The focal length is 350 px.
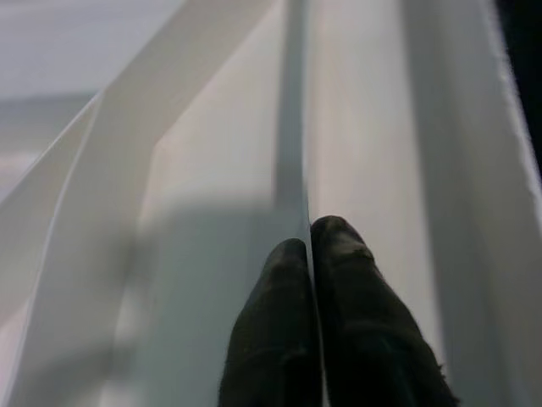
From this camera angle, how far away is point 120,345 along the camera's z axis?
0.119 m

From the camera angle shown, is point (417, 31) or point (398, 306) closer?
point (398, 306)

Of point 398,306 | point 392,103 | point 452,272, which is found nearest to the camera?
point 398,306

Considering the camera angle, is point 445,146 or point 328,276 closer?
point 328,276

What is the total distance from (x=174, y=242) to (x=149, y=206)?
0.021 metres

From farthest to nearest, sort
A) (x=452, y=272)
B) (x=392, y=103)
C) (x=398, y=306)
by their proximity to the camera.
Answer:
(x=392, y=103)
(x=452, y=272)
(x=398, y=306)

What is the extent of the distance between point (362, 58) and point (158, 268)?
0.393ft

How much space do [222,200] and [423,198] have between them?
0.076 meters

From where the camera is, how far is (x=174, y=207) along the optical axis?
0.142 m

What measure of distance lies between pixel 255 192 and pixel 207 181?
2.2 centimetres

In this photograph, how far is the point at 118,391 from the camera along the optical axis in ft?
0.371

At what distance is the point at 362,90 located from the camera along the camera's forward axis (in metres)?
0.141

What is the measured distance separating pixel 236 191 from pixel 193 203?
19mm

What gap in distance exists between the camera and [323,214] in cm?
12.5

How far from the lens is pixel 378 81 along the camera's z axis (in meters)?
0.141

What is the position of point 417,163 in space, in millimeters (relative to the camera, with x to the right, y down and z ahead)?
(52, -14, 125)

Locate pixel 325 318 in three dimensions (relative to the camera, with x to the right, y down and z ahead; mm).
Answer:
(10, 22, 66)

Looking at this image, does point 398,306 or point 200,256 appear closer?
point 398,306

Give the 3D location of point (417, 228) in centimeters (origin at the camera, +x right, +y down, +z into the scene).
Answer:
(4.8, 0.9, 11.6)

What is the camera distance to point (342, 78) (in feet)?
0.474

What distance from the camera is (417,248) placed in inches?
4.46

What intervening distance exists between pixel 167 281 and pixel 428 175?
0.103 metres

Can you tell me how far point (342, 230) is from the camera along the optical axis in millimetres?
90
